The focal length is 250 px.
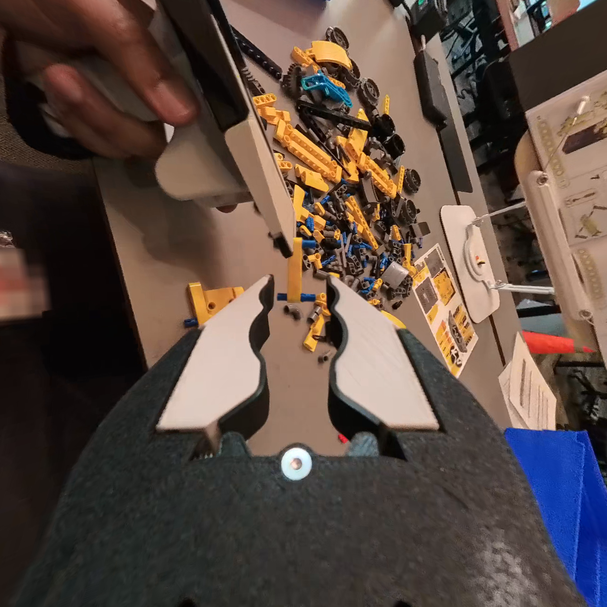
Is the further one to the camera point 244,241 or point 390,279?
point 390,279

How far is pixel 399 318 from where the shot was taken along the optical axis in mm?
336

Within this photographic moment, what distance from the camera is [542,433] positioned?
42.0cm

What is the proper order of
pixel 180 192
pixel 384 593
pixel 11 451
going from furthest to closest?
pixel 11 451 > pixel 180 192 > pixel 384 593

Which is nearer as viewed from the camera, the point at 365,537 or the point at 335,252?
the point at 365,537

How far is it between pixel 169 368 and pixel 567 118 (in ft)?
1.65

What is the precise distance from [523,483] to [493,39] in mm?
2250

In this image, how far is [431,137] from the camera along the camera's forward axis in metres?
0.49

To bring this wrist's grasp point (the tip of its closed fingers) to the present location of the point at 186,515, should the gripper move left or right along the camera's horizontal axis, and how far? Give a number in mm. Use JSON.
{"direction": "left", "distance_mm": 21}

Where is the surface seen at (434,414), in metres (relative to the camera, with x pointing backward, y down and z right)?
(-0.066, 0.029, 0.034)

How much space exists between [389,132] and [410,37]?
351 millimetres

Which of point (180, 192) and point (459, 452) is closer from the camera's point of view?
point (459, 452)

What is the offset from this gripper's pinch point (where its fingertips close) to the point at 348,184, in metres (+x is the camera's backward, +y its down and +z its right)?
(-0.160, -0.132, 0.056)

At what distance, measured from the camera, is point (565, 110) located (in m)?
0.31

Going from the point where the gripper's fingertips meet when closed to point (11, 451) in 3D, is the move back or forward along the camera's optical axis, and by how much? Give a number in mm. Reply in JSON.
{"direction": "forward", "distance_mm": 50}

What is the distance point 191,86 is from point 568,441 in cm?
61.2

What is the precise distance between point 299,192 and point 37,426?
1.031 ft

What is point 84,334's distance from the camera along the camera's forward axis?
0.27 meters

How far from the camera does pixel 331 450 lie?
238 mm

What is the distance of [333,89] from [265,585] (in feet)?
1.29

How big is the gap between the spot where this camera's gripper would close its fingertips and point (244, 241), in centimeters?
9.6

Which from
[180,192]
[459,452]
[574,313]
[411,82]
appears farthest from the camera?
[411,82]

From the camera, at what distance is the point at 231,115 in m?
0.11

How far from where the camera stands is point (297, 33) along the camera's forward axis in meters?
0.31

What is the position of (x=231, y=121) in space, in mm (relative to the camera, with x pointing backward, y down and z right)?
(-109, -78, -31)

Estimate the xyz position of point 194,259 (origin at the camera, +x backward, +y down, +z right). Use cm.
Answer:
(-19.5, -3.4, -8.3)

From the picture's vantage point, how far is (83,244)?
26.2 centimetres
